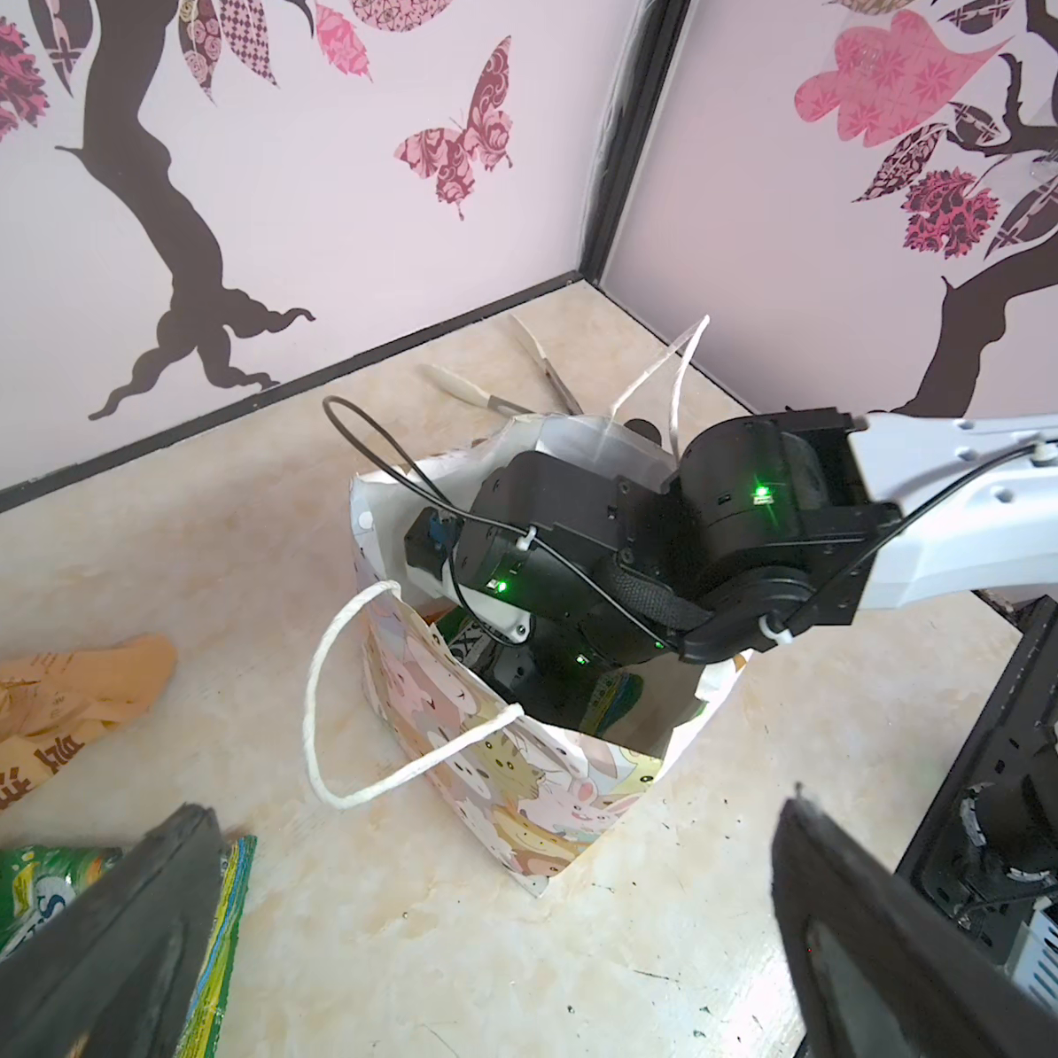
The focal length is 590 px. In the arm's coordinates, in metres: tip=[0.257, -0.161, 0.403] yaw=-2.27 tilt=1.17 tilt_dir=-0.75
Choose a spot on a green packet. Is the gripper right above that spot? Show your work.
Green packet: at (40, 878)
Where the gripper would land: (409, 993)
Error right in the picture ≈ -0.241 m
Error up in the picture ≈ 0.056 m
Picture right, in the arm's axes = (cos(yaw), sin(yaw)) = (cos(-2.27), sin(-2.27)) = (-0.644, -0.765)
Picture up, in the arm's axes = (-sin(yaw), cos(yaw)) = (0.765, -0.644)
Move = error right * picture right + error up * picture up = -0.241 * (-0.644, -0.765) + 0.056 * (0.765, -0.644) = (0.198, 0.148) m
New position = tip + move = (0.257, -0.161) + (0.198, 0.148) = (0.455, -0.013) m
Distance to move = sqrt(0.198^2 + 0.148^2) = 0.247 m
Lined up (within 0.02 m)? 0.247 >= 0.02, so no
